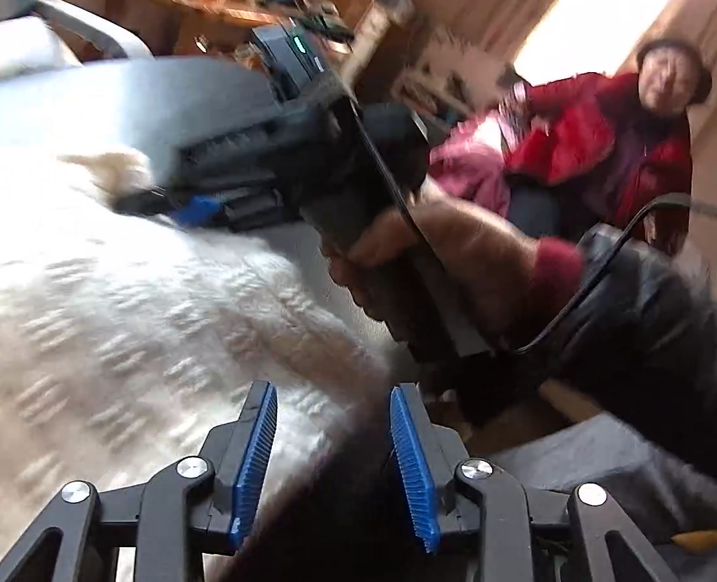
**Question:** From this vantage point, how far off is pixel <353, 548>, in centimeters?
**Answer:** 20.4 cm or so.

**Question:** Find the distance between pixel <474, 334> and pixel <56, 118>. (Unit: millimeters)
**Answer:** Straight line: 451 mm.

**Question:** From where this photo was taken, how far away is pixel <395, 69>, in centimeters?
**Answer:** Pixel <395, 69> sits about 247.4 cm away.

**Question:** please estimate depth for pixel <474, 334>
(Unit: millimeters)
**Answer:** Approximately 220 mm.

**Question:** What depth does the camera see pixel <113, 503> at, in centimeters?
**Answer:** It's about 6.3 cm away.

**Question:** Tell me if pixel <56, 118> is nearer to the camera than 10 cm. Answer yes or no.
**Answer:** no

